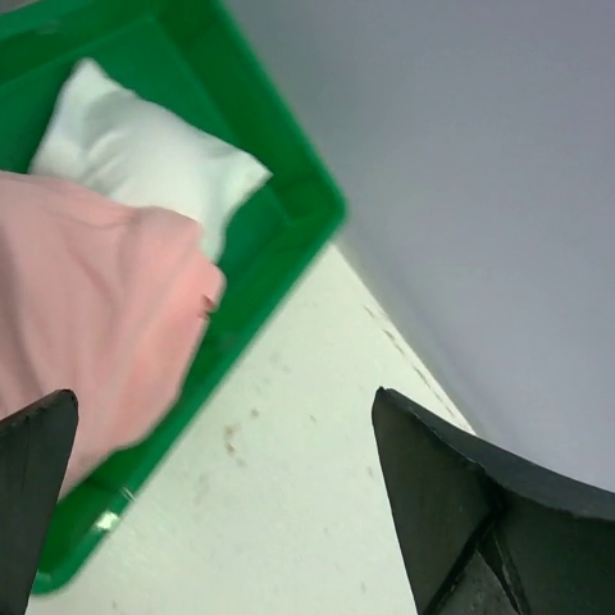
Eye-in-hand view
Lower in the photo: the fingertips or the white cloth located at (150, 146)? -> the fingertips
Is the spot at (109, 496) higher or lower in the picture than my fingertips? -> lower
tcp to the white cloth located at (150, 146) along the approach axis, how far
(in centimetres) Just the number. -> 23.0
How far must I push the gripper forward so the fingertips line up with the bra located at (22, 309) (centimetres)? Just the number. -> 8.6
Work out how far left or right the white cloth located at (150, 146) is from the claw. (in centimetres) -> left 6.4
